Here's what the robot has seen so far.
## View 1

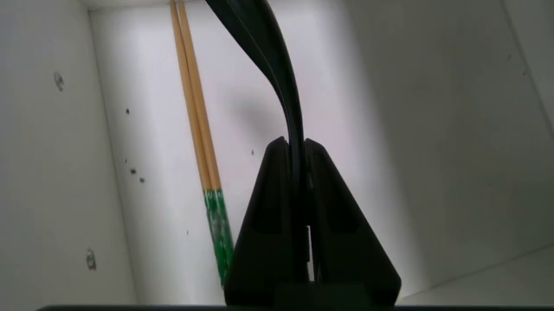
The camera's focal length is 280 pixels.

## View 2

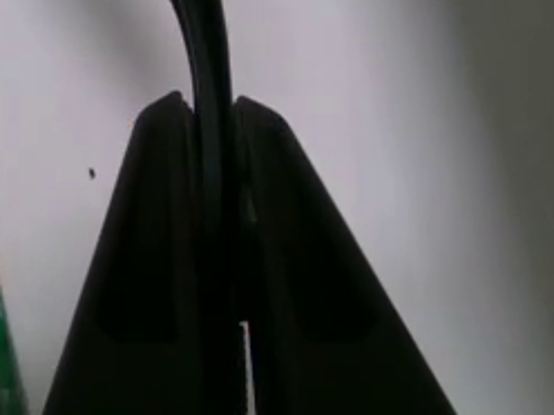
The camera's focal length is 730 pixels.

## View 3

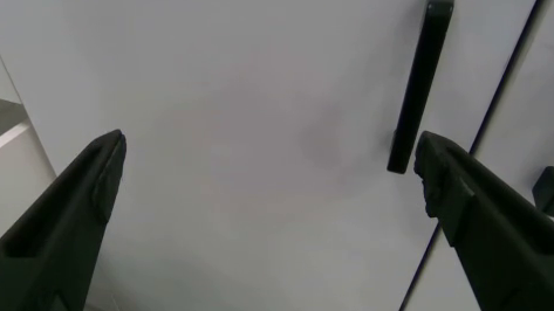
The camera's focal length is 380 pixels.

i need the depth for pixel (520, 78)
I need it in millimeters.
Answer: 199 millimeters
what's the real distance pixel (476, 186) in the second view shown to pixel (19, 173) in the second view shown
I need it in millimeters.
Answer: 126 millimeters
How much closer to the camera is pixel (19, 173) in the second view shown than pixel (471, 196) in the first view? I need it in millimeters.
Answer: 70 millimeters
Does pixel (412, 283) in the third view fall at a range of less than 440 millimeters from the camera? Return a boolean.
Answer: True
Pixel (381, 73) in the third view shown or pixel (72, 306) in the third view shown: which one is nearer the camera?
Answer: Pixel (72, 306) in the third view shown
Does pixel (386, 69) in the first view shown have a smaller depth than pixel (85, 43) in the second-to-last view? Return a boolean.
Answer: False
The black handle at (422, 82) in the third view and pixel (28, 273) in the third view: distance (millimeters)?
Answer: 190 millimeters
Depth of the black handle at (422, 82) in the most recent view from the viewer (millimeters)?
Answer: 202 millimeters
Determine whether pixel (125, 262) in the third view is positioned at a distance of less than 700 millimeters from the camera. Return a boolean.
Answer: True
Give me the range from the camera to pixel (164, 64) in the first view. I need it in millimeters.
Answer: 223 millimeters
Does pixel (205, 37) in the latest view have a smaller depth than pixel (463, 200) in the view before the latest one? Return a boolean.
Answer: False
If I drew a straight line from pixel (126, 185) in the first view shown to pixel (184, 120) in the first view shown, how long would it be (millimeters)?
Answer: 64 millimeters
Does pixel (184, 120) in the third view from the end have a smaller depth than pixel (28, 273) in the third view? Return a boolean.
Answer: False
